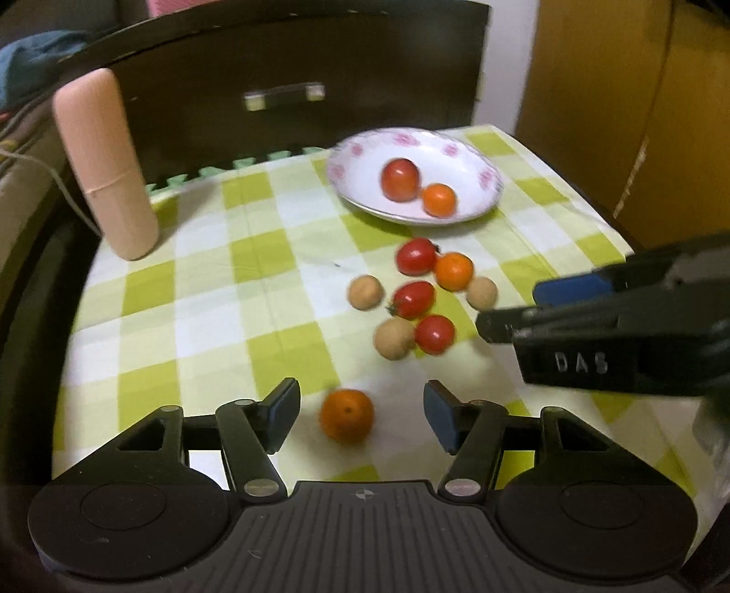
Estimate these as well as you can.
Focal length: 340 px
Depth check: is the spot at (382, 247) in front of the spot at (310, 309) from the camera's point of view? True or false? False.
Depth check: is the spot at (409, 396) in front of the spot at (363, 131) from the camera's point of view? True or false? True.
Depth check: is the spot at (454, 276) in front of the spot at (506, 237) from the camera's point of view? True or false? True.
camera to the spot at (410, 429) distance pls 20.7 cm.
